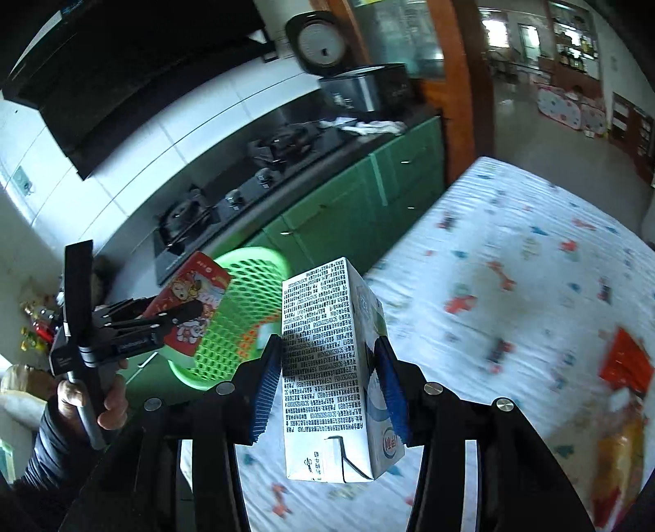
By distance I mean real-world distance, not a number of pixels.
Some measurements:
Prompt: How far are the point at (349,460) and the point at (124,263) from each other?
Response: 43.9 in

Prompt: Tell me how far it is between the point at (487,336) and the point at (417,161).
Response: 30.2 in

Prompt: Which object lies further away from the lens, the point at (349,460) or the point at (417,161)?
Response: The point at (417,161)

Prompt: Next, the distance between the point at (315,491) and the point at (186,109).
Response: 44.6 in

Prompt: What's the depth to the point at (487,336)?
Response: 9.3 in

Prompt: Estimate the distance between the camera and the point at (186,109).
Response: 27.3 in

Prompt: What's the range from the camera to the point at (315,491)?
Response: 7.7 in

